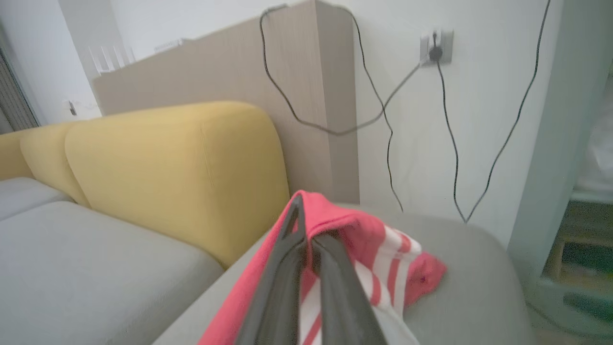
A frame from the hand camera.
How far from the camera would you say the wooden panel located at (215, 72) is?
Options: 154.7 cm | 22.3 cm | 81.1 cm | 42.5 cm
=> 81.1 cm
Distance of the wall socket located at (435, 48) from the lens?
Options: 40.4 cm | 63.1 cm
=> 63.1 cm
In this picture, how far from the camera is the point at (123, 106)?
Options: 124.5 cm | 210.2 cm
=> 124.5 cm
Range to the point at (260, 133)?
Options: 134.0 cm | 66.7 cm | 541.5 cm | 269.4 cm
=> 66.7 cm
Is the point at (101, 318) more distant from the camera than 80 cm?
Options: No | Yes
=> No
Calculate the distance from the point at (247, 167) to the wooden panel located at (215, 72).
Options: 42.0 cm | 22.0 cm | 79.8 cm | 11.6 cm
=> 42.0 cm
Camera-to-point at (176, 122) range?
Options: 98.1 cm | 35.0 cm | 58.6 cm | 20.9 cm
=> 58.6 cm
